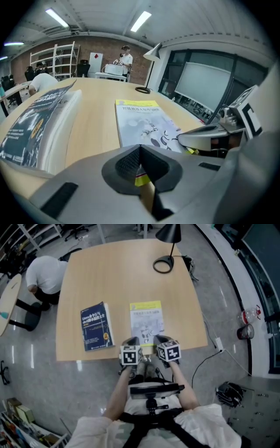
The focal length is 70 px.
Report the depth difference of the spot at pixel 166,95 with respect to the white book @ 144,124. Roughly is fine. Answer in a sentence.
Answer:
Measured from the camera, the spot at pixel 166,95 sits behind the white book @ 144,124 by 268 centimeters.
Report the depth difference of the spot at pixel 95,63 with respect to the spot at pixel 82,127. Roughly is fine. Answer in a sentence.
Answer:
Measured from the camera, the spot at pixel 95,63 sits behind the spot at pixel 82,127 by 188 centimeters.
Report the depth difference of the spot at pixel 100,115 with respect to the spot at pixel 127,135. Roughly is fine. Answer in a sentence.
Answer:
Measured from the camera, the spot at pixel 100,115 sits behind the spot at pixel 127,135 by 4 centimeters.
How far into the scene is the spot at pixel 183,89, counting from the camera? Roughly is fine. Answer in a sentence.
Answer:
Looking through the camera, the spot at pixel 183,89 is about 203 centimeters away.
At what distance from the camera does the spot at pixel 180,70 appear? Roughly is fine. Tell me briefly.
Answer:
The spot at pixel 180,70 sits 193 centimeters from the camera.
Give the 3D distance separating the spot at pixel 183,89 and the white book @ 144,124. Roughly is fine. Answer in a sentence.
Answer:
The vector from the spot at pixel 183,89 to the white book @ 144,124 has a length of 256 centimeters.
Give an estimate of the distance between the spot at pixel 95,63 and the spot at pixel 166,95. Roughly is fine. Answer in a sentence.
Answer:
Going straight from the spot at pixel 95,63 to the spot at pixel 166,95 covers 335 centimeters.
